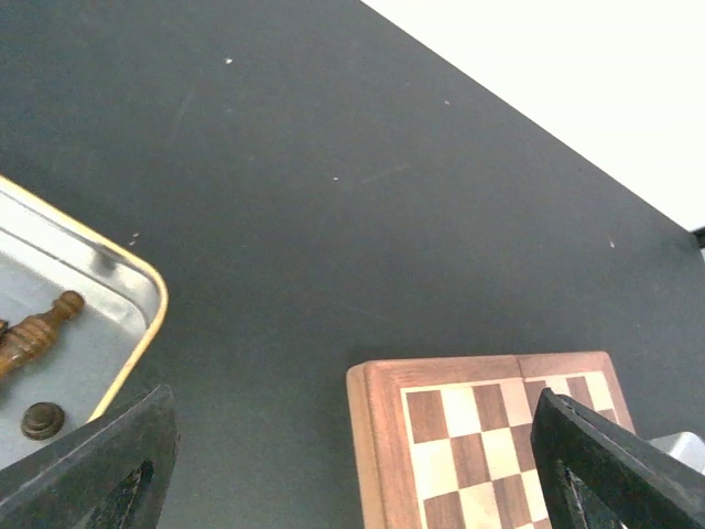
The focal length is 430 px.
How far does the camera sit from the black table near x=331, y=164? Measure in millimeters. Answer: Around 347 mm
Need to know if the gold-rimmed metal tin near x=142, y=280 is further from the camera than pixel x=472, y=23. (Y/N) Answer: N
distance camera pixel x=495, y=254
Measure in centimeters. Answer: Around 42.1 cm
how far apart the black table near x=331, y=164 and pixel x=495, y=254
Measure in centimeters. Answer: Around 18.6 cm
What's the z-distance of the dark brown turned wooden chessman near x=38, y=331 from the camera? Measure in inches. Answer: Around 7.3 in
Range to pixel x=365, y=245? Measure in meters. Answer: Around 0.334 m
